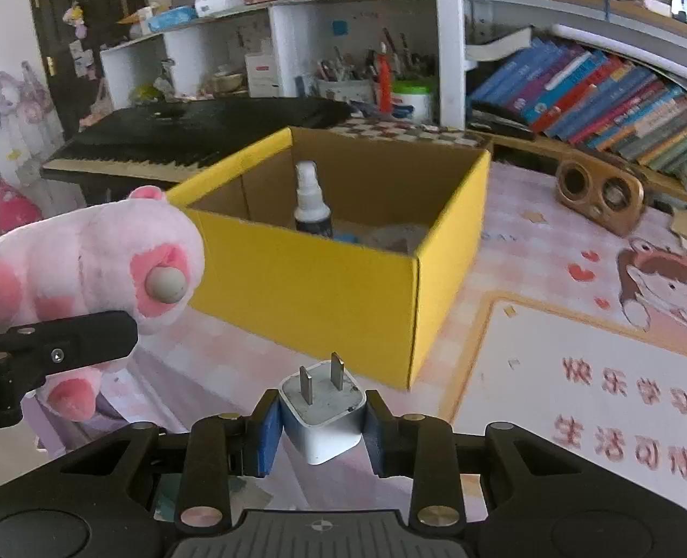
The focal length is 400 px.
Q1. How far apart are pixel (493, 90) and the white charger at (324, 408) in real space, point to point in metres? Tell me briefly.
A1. That's roughly 0.740 m.

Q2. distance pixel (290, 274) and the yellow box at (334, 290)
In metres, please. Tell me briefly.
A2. My estimate is 0.035 m.

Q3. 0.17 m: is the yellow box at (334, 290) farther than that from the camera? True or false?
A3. true

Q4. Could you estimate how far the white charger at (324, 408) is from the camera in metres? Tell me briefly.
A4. I'd estimate 0.121 m.

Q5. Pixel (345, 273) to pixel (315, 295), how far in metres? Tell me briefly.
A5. About 0.036 m, straight-line.

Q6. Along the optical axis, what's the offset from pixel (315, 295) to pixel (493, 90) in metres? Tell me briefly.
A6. 0.393 m behind.

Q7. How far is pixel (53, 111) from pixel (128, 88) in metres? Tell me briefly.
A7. About 1.189 m.

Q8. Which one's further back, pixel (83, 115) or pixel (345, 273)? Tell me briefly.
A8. Pixel (83, 115), by depth.

